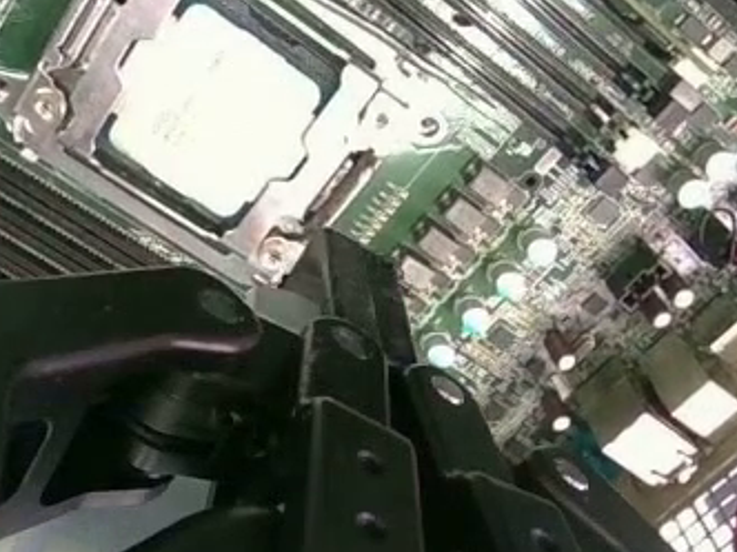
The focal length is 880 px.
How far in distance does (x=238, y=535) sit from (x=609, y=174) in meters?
0.17

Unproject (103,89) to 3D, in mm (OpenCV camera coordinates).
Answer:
(-66, -46, 215)

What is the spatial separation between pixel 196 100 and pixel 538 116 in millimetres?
87

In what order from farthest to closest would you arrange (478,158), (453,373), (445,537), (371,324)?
(453,373), (478,158), (371,324), (445,537)

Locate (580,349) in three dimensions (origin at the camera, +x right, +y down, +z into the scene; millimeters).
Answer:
(62, 22, 265)

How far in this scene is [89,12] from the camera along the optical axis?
0.21 m

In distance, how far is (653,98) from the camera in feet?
0.72

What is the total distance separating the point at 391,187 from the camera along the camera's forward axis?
0.790 feet

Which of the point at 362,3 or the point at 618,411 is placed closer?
the point at 362,3

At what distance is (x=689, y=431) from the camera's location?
25.2 cm

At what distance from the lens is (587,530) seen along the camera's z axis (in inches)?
4.28

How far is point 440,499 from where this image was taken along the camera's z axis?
0.341ft

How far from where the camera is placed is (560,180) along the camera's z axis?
24.4 cm

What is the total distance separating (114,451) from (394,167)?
149 millimetres

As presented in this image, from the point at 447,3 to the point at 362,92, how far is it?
2.9cm

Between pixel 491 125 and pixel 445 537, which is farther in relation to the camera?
pixel 491 125

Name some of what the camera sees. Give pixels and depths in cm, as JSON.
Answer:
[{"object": "cpu", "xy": [220, 111], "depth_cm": 21.8}]

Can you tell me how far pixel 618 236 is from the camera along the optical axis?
253mm
